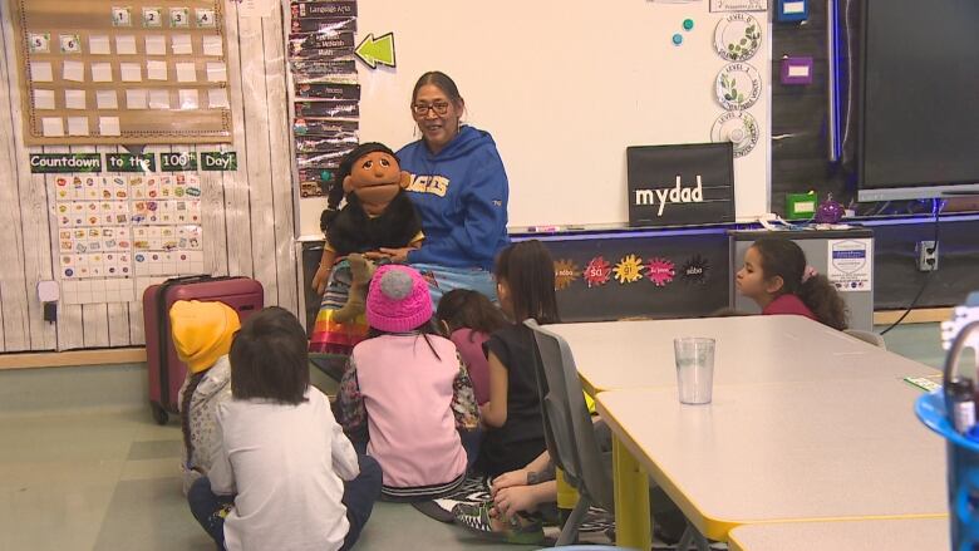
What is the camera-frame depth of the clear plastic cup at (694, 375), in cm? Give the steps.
Edge pixels: (694, 337), (694, 405)
Real span across the line of sight ≈ 11.4 cm
Span in the image = 405 - 337 = 68 px
Focal length ≈ 950 px
Depth = focal length · real span / span in the image = 950 · 11.4 / 68 = 159.3 cm
